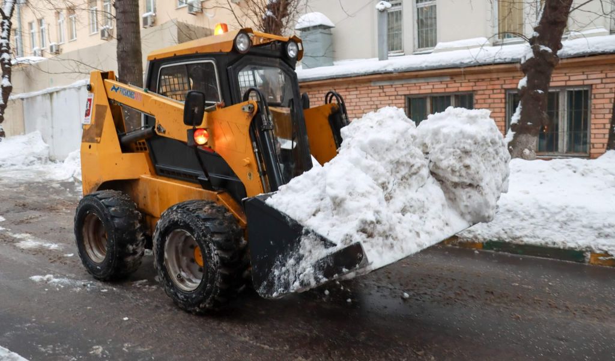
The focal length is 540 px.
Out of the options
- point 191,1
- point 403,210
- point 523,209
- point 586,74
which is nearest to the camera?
point 403,210

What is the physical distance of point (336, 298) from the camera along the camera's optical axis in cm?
489

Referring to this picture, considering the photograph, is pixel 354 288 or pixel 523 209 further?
pixel 523 209

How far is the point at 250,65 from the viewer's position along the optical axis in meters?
4.75

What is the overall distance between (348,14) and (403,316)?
1034 cm

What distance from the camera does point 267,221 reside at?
3863 mm

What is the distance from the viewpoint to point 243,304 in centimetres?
474

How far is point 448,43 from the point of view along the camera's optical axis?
11727 millimetres

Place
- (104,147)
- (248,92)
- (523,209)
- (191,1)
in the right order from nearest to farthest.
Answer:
(248,92) < (104,147) < (523,209) < (191,1)

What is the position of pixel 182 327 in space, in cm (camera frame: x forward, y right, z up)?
(428, -100, -117)

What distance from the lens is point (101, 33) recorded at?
23625mm

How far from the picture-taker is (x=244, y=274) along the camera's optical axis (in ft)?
14.0

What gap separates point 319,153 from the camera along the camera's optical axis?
561cm

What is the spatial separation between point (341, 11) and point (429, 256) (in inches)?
352

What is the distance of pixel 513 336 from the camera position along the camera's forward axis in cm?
406

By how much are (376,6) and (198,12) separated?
7.72m

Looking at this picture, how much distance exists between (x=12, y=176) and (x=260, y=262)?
13.6 meters

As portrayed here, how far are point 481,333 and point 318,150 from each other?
2.43m

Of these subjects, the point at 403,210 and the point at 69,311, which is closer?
the point at 403,210

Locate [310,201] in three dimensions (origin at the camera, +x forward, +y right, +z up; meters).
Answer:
(3.74, 0.02, -0.15)

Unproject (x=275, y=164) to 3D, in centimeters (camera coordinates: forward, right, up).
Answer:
(434, -26, 13)

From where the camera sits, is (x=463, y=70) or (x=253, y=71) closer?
(x=253, y=71)

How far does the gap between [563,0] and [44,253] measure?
8316 millimetres
